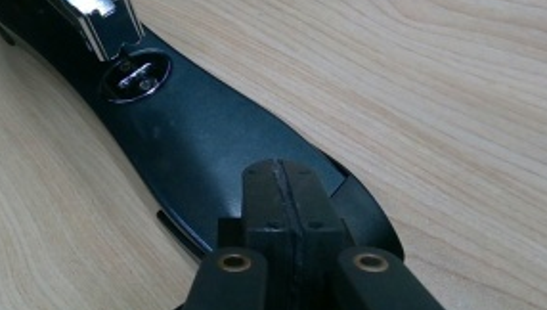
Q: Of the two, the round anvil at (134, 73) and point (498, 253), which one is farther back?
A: the round anvil at (134, 73)
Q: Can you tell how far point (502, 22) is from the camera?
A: 0.173 metres
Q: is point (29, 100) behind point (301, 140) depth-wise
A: yep
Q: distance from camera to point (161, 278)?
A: 0.121 metres
